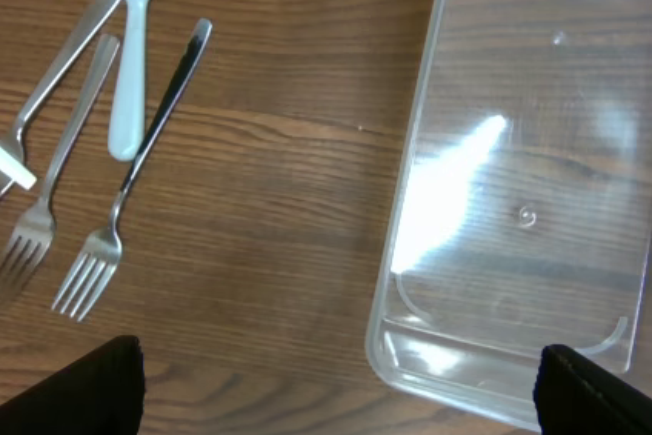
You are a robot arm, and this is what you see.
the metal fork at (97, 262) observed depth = 12.1 inches.
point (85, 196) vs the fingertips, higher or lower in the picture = Higher.
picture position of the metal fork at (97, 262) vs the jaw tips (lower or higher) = Higher.
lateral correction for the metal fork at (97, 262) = Left: 6.0 inches.
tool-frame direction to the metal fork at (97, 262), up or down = Down.
